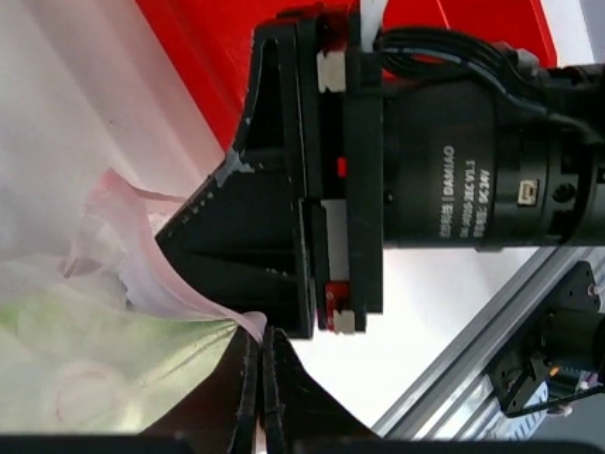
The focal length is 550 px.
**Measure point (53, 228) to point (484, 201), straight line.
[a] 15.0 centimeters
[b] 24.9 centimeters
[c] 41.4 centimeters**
b

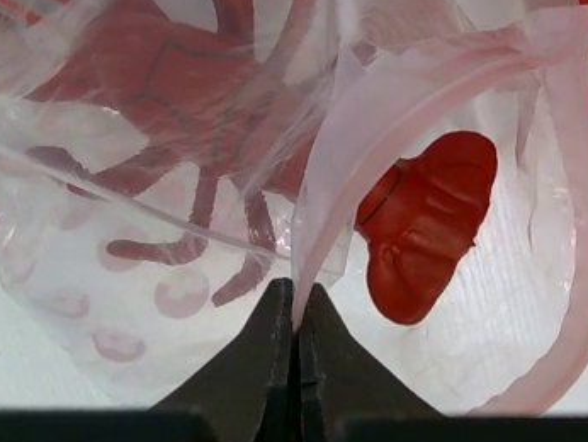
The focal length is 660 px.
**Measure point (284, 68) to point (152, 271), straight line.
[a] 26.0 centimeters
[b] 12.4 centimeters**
b

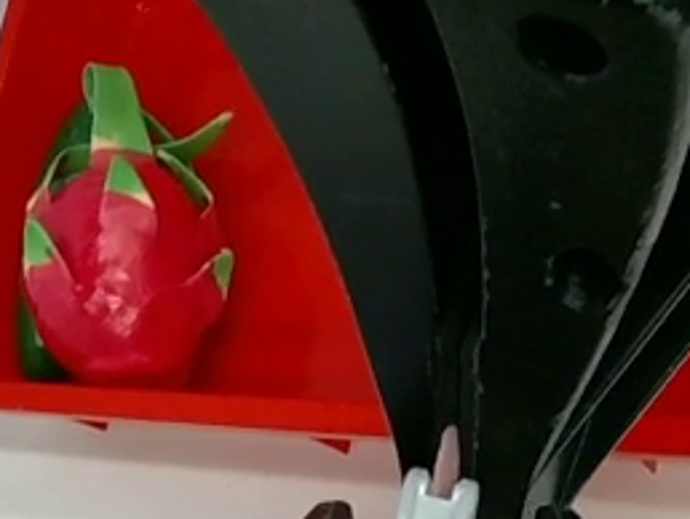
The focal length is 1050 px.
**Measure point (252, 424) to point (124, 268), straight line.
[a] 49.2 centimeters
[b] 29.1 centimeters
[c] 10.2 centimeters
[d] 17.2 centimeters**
c

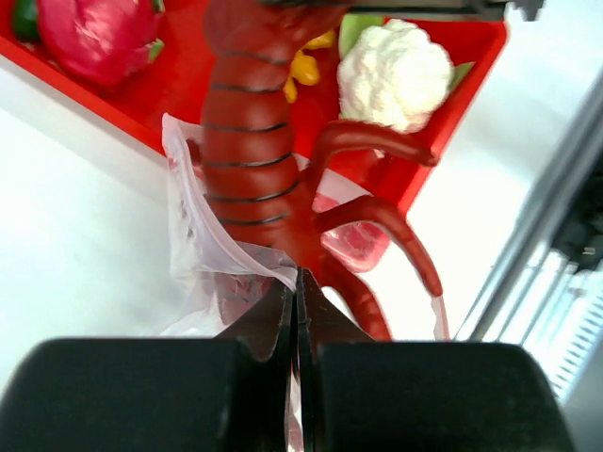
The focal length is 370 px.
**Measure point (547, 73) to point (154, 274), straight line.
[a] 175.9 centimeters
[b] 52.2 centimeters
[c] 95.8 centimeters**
b

